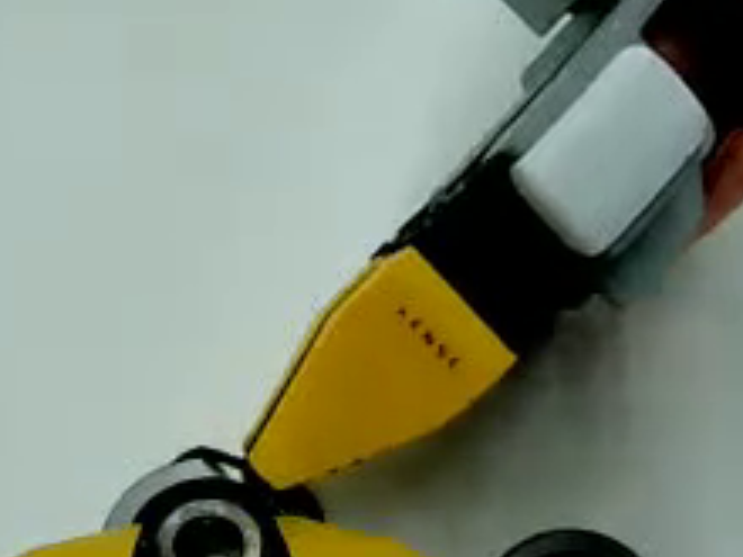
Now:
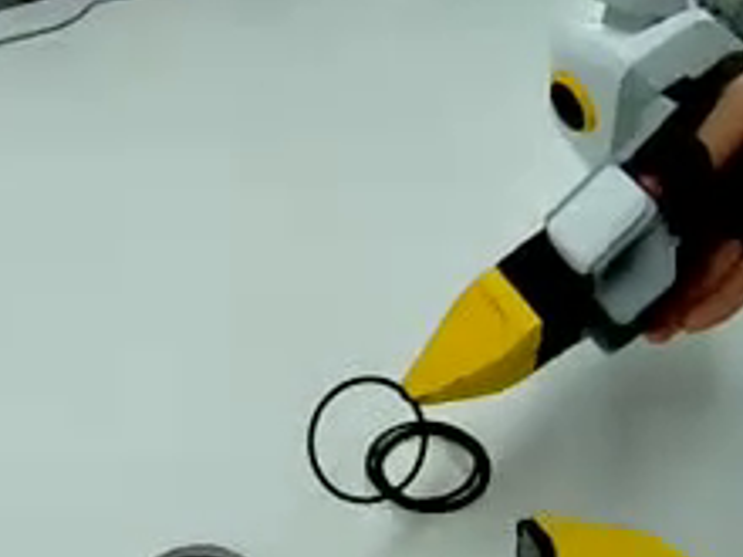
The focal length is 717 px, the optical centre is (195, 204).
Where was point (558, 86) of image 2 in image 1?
moved
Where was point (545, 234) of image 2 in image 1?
moved
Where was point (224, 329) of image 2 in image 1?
[149, 124]
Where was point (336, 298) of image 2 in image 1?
[287, 75]
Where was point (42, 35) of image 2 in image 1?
out of view
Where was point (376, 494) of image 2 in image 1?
hidden
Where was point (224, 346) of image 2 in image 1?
[154, 146]
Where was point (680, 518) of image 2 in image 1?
out of view
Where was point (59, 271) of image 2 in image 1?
out of view
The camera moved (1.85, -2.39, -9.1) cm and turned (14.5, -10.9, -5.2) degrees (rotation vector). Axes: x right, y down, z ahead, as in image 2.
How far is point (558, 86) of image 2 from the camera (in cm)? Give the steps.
Match in image 1: it moved, so can't triangulate
Depth by eye ~ 26.3 cm
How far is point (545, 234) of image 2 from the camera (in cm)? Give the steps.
Match in image 1: it moved, so can't triangulate
Depth by eye ~ 21.1 cm
